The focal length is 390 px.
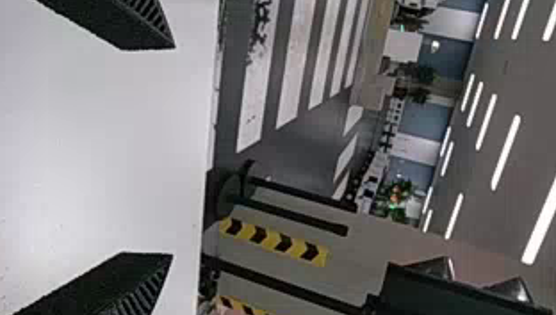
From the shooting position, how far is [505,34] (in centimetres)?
824.3

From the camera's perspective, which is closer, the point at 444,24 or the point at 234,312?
the point at 234,312

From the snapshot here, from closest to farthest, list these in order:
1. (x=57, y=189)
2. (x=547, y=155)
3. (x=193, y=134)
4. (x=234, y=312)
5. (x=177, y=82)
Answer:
(x=57, y=189)
(x=177, y=82)
(x=193, y=134)
(x=234, y=312)
(x=547, y=155)

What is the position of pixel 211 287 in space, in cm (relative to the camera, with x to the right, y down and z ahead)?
(-47.3, 93.5, 284.1)

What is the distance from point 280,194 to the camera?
132.71 inches

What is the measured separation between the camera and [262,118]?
304.6cm

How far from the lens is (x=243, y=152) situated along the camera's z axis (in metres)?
2.882

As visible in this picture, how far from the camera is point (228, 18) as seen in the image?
217.4cm

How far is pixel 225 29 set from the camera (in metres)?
2.179

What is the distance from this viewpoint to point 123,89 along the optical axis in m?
0.503

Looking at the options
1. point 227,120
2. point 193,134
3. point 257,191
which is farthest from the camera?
point 257,191

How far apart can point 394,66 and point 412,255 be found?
8.296 metres

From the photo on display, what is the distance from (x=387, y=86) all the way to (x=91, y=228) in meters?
8.183

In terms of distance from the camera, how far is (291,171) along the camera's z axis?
427.0cm

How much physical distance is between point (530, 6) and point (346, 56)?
428.0cm

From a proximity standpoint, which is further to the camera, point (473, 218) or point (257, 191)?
point (473, 218)

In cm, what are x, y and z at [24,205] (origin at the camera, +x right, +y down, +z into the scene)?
(-25.9, 4.9, 41.9)

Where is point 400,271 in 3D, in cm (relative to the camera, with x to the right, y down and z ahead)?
(55.6, 51.9, 172.1)

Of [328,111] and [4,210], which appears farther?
[328,111]

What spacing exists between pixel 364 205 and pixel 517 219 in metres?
5.145

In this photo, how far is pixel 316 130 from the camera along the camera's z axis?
16.042 ft

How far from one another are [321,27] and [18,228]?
3790 mm

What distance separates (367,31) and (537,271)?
186.93 inches
